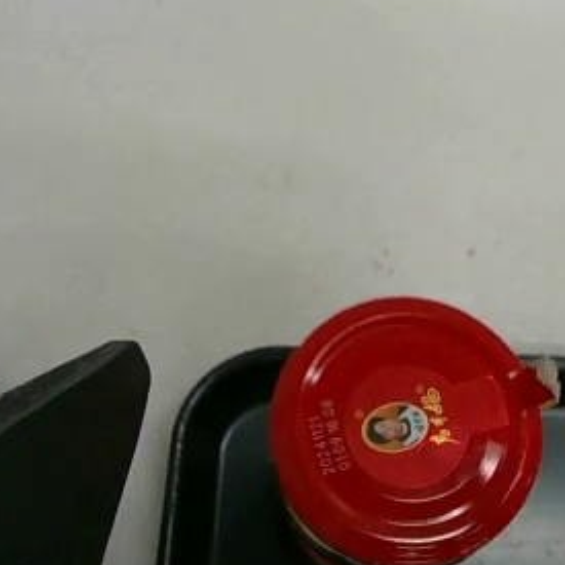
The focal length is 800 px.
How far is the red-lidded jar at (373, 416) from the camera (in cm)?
19.0
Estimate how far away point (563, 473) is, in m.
0.33
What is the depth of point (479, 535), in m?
0.18
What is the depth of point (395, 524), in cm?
18.2
